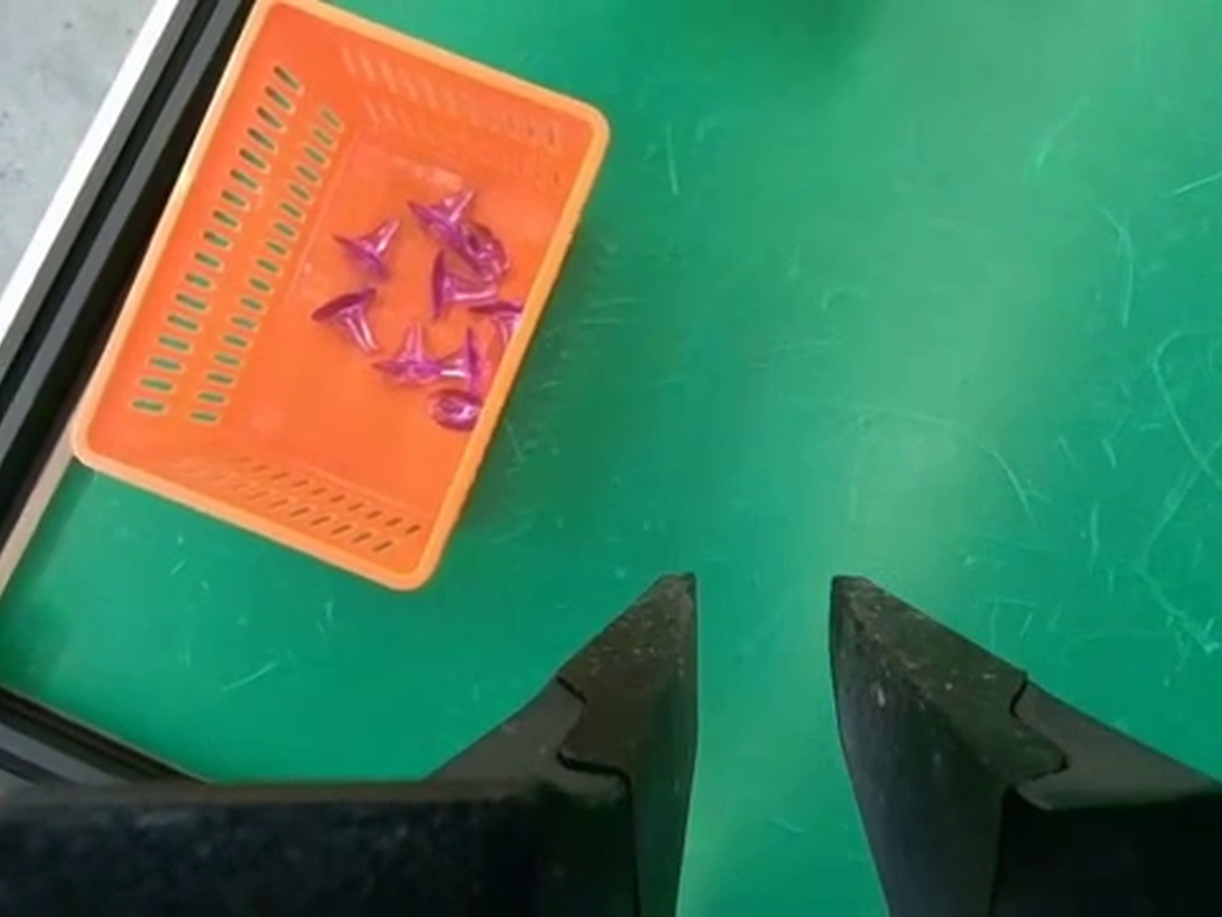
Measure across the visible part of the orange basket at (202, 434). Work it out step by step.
True span ≈ 15.1 cm
Edges: (242, 529), (438, 50)
Apparent span = √((438 - 242)² + (529 - 50)²) = 518 px
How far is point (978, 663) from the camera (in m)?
0.08
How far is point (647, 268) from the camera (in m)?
0.30
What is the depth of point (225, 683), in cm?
29.2
